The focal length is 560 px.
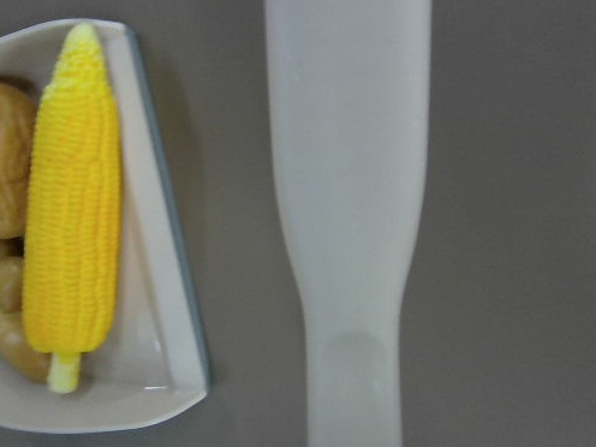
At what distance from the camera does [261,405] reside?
333mm

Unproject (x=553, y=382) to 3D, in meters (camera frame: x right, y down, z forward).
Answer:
(0.132, 0.082, 0.285)

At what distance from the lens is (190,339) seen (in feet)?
1.10

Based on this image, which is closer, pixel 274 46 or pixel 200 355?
pixel 274 46

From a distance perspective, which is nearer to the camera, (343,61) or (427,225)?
(343,61)

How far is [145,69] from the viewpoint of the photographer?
317mm

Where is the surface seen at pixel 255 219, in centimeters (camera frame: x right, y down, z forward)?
(-2.4, -0.2, 31.4)

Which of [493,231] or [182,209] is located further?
[182,209]

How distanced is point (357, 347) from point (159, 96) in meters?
0.24

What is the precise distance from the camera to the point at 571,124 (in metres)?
0.26

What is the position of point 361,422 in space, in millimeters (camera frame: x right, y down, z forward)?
(14, 44, 123)

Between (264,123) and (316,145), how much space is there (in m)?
0.19

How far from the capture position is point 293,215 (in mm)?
124

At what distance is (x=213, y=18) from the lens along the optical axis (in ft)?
0.99

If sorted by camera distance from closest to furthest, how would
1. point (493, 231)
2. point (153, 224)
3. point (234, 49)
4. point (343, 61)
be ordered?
1. point (343, 61)
2. point (493, 231)
3. point (234, 49)
4. point (153, 224)

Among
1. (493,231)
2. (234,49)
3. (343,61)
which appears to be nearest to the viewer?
(343,61)

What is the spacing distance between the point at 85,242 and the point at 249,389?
128 mm

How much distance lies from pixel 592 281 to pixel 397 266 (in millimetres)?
194

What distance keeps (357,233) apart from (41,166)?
240 millimetres

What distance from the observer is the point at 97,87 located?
0.30 meters

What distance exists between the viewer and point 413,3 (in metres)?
0.12

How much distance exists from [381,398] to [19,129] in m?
0.28

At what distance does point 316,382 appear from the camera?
125 millimetres
